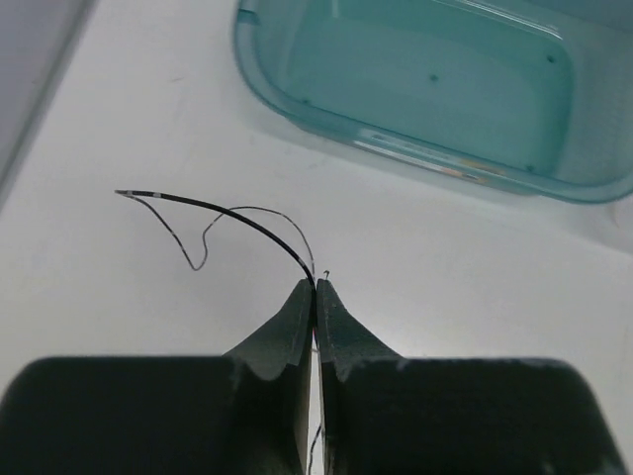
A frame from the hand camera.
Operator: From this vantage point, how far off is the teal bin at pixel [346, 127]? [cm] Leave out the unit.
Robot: 29.9
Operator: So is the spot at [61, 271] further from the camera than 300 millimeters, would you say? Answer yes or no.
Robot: Yes.
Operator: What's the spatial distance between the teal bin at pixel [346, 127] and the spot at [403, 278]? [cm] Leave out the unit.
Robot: 15.2
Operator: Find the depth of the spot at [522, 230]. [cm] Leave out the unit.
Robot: 37.5
